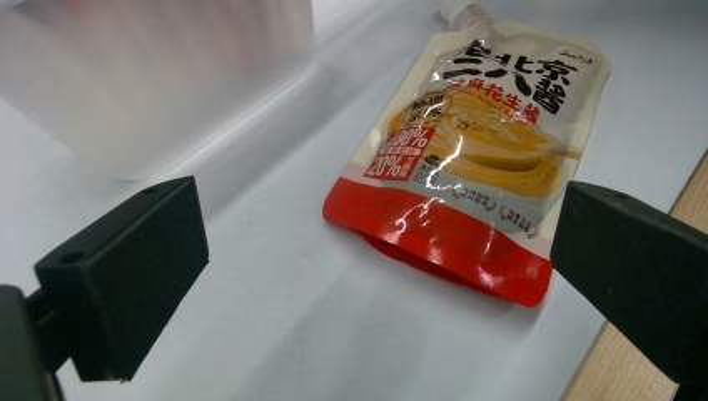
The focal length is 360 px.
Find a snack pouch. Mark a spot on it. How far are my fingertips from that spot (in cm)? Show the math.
Where the fingertips would meet: pixel (386, 207), depth ≈ 11.2 cm
Snack pouch: pixel (458, 171), depth ≈ 14.2 cm
Forward = object depth - fingertip depth = 14.2 - 11.2 = 3.0 cm
Right of the fingertips ≈ 3.1 cm
Down from the fingertips ≈ -1.3 cm
Straight-line distance = sqrt(forward^2 + right^2 + down^2) = sqrt(3.0^2 + 3.1^2 + (-1.3)^2) = 4.5 cm
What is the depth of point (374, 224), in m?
0.14
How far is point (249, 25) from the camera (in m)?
0.16
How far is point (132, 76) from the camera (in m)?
0.14
